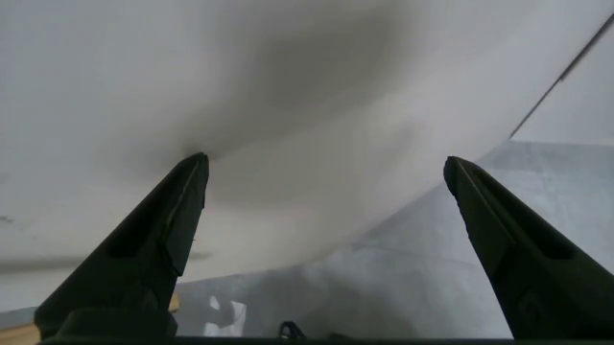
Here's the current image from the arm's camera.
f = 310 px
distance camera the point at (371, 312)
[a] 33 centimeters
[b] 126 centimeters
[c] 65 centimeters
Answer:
[c]
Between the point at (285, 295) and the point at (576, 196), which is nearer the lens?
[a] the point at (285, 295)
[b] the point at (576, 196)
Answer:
[b]
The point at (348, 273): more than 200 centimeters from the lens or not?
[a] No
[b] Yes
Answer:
[a]
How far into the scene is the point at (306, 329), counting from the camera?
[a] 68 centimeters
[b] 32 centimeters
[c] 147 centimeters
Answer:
[a]
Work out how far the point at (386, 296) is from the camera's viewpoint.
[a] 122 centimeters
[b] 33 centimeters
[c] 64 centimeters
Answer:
[c]
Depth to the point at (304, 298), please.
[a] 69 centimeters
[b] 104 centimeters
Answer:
[a]
